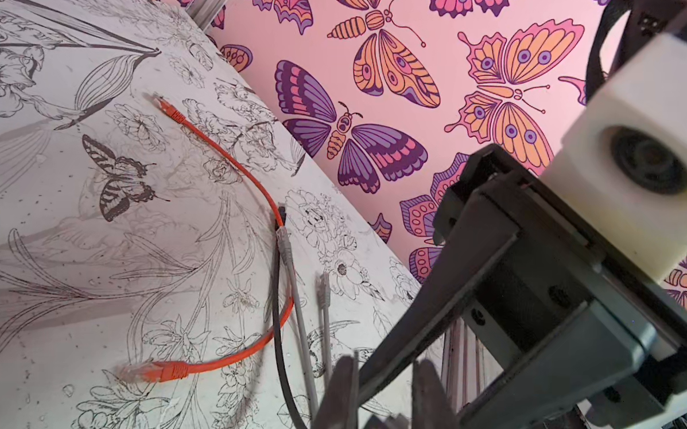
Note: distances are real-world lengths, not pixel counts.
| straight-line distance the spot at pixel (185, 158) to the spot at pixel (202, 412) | 25.5 centimetres |
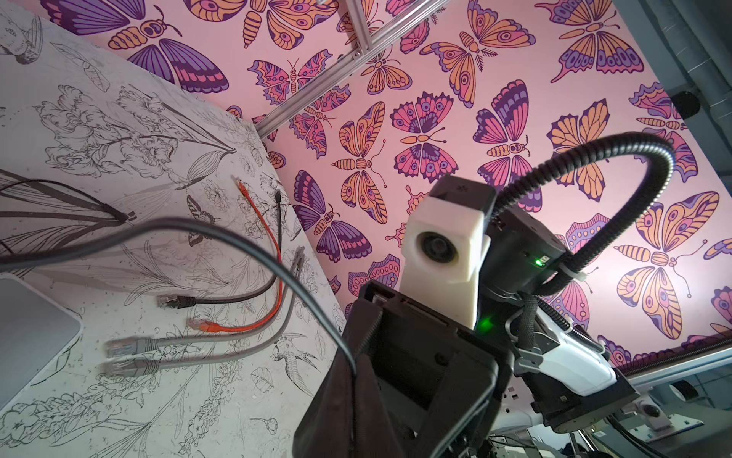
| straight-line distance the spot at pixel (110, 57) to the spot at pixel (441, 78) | 71.2 centimetres |
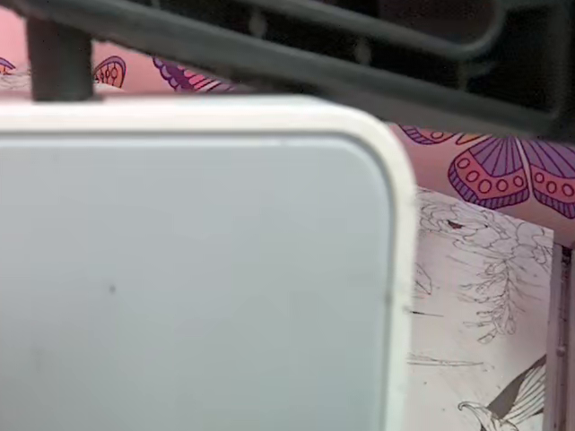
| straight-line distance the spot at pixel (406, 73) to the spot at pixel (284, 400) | 4.4 centimetres |
